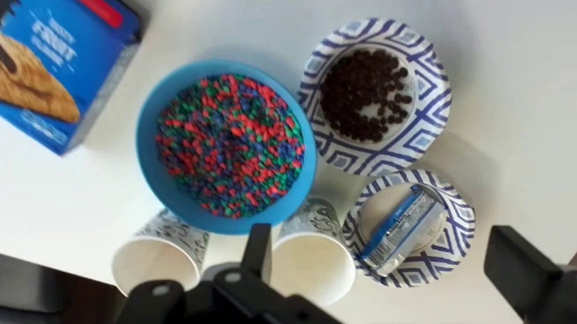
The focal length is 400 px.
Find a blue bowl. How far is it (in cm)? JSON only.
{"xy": [176, 199], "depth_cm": 42.7}
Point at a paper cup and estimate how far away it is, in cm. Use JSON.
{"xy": [161, 252], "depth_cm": 47.2}
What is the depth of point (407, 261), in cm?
48.5
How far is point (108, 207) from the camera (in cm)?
49.5
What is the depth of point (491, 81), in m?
0.411
